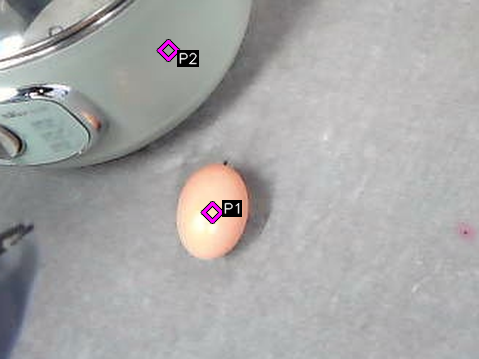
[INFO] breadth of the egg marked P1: 43 mm
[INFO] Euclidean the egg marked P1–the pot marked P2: 97 mm
